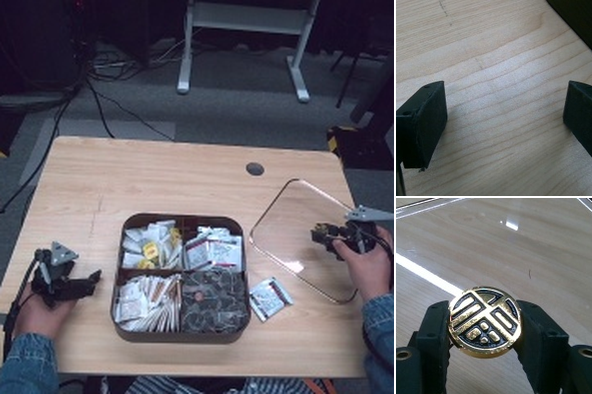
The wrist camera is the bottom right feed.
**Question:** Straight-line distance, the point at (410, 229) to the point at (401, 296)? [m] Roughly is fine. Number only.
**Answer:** 0.09

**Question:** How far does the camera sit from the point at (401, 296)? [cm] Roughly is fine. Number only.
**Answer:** 17

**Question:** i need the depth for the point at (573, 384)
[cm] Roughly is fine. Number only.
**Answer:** 7

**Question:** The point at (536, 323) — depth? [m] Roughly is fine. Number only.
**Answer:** 0.08

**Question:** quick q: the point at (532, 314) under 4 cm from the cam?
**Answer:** No.

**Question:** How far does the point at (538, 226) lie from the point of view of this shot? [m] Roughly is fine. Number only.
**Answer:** 0.24

